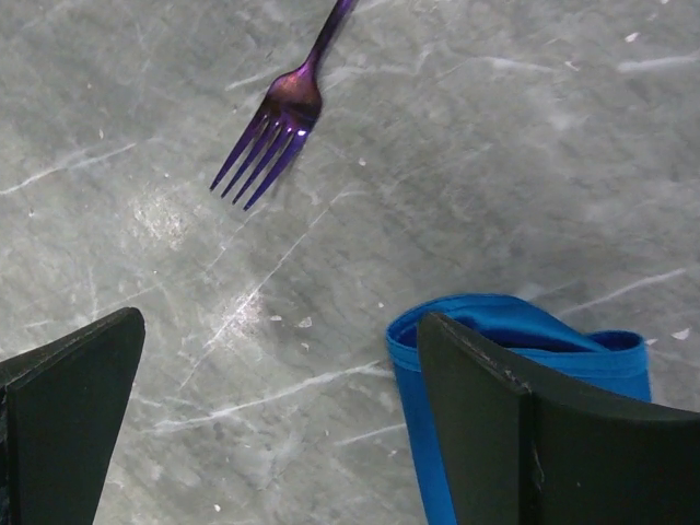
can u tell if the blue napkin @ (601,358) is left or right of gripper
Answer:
Right!
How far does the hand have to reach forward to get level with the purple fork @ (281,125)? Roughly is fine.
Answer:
9 centimeters from the fingertips.
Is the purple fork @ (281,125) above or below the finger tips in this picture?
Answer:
The purple fork @ (281,125) appears above the finger tips in the picture.
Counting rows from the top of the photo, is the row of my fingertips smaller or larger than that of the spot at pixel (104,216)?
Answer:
The row number is larger for the fingertips.
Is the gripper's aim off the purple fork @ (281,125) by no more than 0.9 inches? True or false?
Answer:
True.
